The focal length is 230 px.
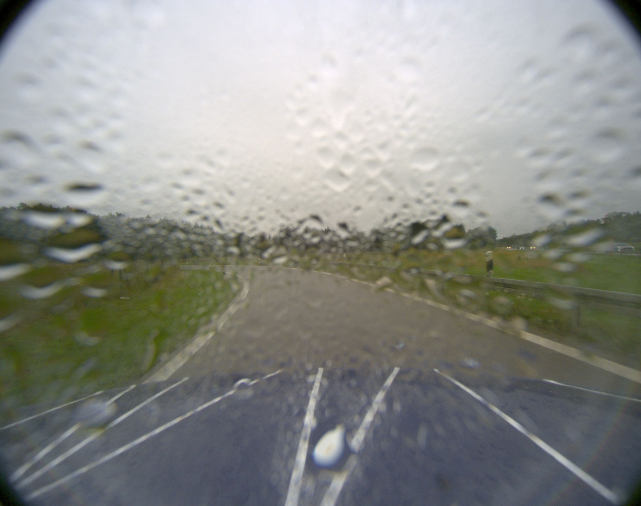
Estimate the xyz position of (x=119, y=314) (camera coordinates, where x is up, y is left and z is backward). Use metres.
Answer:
(-1.65, 5.64, -6.28)

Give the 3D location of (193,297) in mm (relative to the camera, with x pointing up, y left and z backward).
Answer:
(-1832, 5579, -9765)

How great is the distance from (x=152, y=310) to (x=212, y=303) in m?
1.72

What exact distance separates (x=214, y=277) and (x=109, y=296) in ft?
40.6

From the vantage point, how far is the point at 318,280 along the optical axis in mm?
12591

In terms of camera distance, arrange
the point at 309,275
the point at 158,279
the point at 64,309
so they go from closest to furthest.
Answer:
the point at 64,309, the point at 158,279, the point at 309,275

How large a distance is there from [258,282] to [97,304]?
25.2 feet

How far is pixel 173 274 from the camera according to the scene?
15204mm

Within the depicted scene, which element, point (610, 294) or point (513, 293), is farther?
point (610, 294)

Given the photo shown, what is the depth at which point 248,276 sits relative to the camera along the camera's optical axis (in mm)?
18257

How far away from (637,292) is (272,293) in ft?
36.3

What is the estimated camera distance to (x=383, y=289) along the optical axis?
29.6ft

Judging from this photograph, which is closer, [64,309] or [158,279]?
[64,309]

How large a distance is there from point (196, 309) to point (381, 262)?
18732mm

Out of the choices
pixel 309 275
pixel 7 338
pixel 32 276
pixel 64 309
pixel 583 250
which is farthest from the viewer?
pixel 583 250

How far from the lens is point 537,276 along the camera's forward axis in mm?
9885

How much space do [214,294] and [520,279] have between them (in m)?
12.8

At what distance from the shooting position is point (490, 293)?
16.7ft

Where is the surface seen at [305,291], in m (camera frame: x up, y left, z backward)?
(-1.54, 0.67, -9.47)

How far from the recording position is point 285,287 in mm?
11010

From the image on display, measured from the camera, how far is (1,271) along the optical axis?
30.2m

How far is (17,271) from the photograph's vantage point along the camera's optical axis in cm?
3092

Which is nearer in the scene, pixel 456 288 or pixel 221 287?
pixel 456 288
